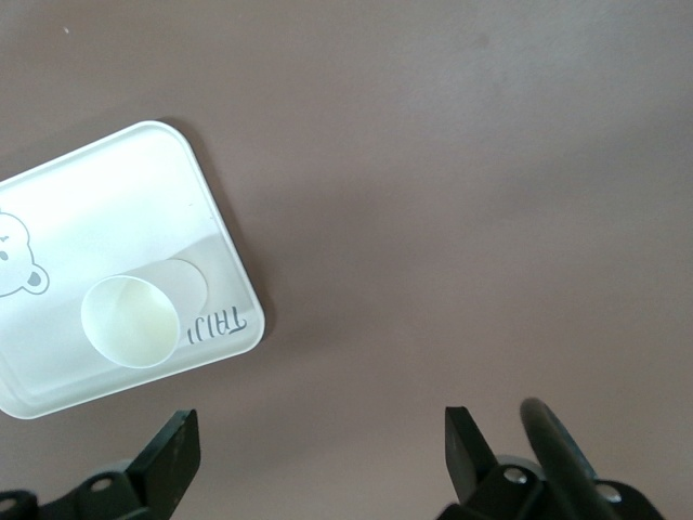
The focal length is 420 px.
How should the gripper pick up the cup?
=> Grip it gently by the sides or the rim and lift it straight up, so it isn't crushed or knocked over.
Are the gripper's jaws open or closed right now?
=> The gripper is open, with a wide gap between its two black jaws.
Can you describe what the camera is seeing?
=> A white tray with rounded corners lies on a plain brownish-grey surface at the left, with a white cup on it and a cartoon animal face printed on it. Two black gripper jaws show along the bottom edge, and the rest of the surface is mostly empty.
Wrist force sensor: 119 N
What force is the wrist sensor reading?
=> The wrist force sensor reads 119 N.
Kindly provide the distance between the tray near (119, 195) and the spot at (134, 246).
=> 4.7 centimeters.
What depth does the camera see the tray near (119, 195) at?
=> 37.0 centimeters.
